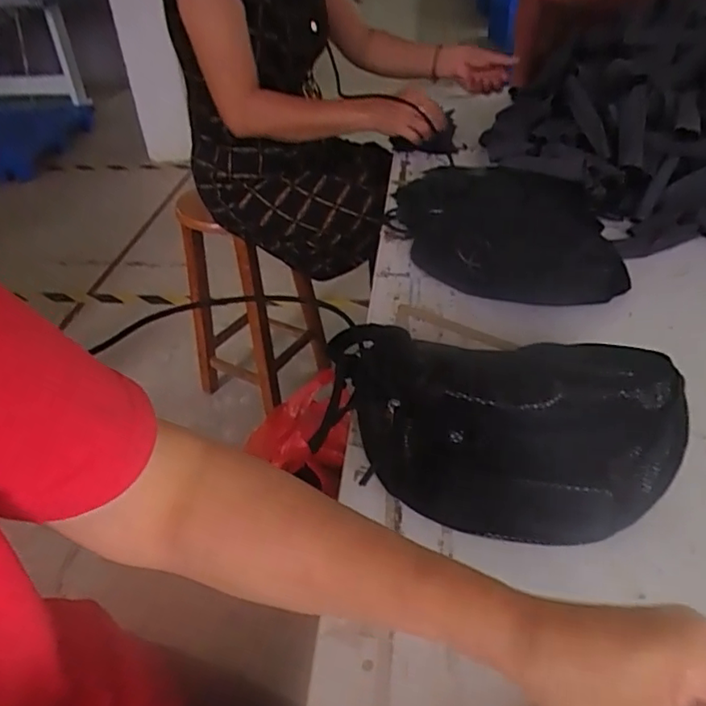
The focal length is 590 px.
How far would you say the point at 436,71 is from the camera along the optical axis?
1292mm

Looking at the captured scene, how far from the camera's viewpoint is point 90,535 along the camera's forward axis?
1.043ft

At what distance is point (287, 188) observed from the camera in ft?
4.087

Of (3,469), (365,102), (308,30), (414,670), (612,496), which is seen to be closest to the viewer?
(3,469)

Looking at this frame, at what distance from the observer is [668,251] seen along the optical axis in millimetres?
813

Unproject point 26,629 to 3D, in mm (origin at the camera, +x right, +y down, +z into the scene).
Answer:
(-142, 121, 256)

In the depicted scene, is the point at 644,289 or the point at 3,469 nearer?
the point at 3,469

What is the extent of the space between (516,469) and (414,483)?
86mm

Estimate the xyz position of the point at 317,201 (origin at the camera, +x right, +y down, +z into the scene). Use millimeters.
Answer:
(-76, -319, 1238)

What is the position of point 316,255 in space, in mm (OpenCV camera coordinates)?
(-82, -217, 1308)

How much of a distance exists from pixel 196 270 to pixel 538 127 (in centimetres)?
91.6

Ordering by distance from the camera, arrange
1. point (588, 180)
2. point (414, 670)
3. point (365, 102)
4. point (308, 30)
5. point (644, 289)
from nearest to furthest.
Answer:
point (414, 670) < point (644, 289) < point (588, 180) < point (365, 102) < point (308, 30)

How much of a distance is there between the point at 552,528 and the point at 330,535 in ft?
0.730

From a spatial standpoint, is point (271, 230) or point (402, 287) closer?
point (402, 287)

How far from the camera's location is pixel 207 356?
1.758m

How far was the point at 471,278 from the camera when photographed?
78.1cm

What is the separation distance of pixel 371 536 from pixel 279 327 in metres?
1.556

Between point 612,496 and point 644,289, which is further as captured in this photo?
point 644,289

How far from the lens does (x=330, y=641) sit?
1.350ft

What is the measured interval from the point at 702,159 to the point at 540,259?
0.307 meters

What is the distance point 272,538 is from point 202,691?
320 mm

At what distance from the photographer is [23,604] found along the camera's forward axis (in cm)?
25.3

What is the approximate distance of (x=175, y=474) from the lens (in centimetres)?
32.0
